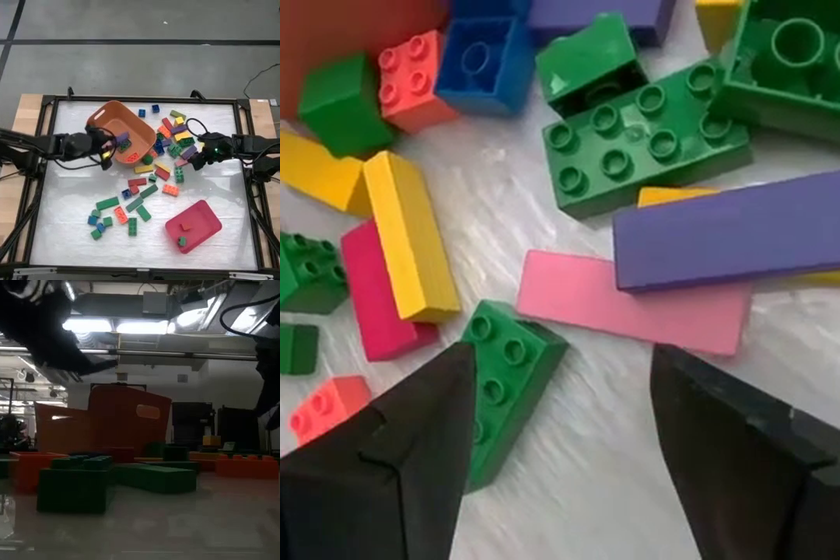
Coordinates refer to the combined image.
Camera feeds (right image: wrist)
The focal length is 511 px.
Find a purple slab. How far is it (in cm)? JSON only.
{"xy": [770, 226], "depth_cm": 13.5}
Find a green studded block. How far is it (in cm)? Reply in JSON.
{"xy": [509, 378], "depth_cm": 17.8}
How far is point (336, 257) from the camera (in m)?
0.252
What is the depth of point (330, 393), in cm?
22.0
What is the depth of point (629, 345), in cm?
17.8
